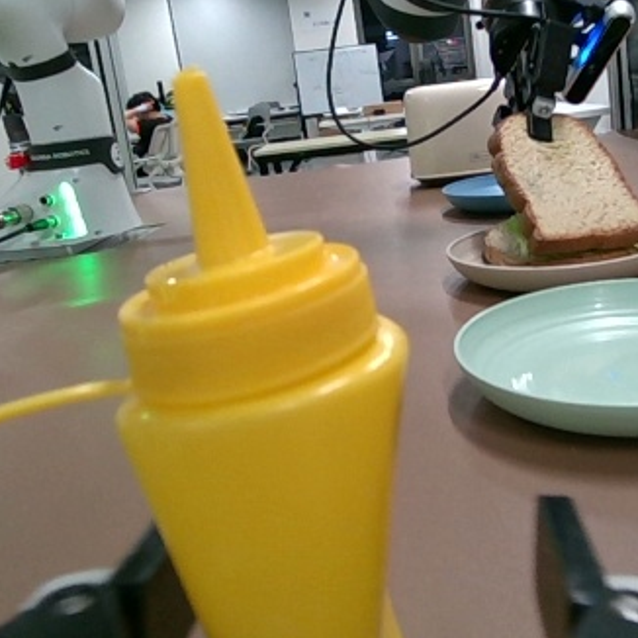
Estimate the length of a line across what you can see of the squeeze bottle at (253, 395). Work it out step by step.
Physical span ≈ 4.0 cm
Endpoints: (127, 401), (402, 388)
Span in the image = √((402 − 127)² + (401 − 388)²) = 275 px
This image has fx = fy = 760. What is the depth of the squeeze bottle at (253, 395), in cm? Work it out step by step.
Depth = focal length × physical span ÷ span in the image = 760 × 4.0 ÷ 275 = 11.1 cm
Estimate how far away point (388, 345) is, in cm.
11.6
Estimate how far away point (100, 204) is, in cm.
107.6
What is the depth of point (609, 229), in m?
0.603
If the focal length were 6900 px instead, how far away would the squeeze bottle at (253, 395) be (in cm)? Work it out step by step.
Depth = focal length × physical span ÷ span in the image = 6900 × 4.0 ÷ 275 = 100.4 cm
